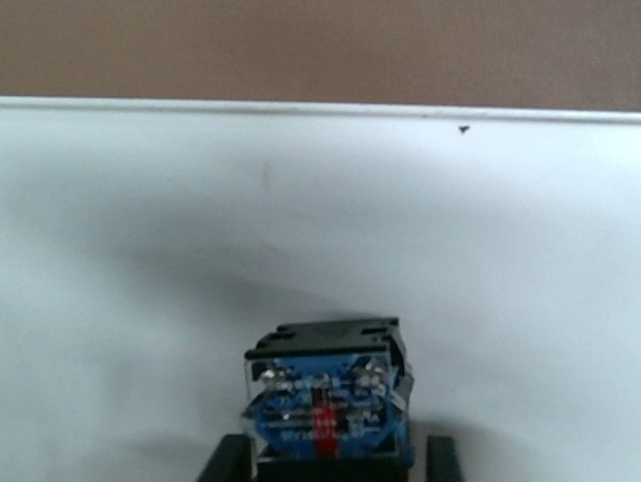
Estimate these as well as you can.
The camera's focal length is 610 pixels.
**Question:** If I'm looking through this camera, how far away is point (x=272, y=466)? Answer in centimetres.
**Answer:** 14.3 cm

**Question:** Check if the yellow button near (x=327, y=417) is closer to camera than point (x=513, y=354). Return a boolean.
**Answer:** true

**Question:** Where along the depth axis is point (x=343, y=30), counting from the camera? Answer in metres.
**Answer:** 0.352 m

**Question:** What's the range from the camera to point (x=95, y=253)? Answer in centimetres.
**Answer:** 23.7 cm

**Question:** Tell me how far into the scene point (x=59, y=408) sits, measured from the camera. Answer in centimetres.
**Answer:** 24.8 cm

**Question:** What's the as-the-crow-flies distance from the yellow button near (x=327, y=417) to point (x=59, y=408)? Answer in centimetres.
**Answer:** 14.8 cm

